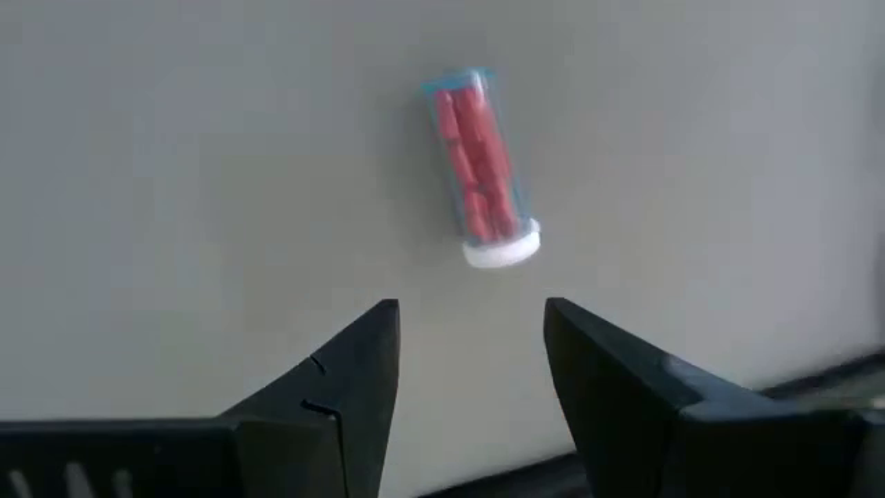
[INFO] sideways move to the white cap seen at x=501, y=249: Right 11 millimetres.
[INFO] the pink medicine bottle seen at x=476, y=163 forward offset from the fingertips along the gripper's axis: 53 millimetres.
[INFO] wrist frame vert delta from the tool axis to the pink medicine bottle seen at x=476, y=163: Up 30 millimetres.
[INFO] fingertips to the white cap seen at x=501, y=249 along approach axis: 46 millimetres.
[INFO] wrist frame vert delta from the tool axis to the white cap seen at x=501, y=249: Up 3 millimetres.
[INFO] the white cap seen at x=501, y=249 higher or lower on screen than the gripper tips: Higher.
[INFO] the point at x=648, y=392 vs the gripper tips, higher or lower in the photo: Lower.
